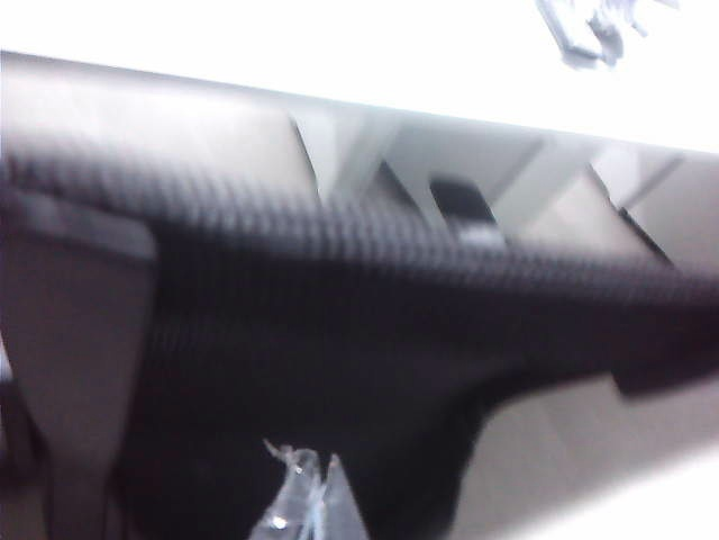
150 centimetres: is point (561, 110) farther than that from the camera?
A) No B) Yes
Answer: A)
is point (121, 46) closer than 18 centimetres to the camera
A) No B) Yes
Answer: A)
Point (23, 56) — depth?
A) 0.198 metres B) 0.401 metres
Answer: B)
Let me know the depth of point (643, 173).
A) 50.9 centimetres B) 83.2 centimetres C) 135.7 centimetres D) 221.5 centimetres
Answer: D)
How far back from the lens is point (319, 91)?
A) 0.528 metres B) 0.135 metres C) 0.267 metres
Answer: A)
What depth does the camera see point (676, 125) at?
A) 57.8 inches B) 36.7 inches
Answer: B)
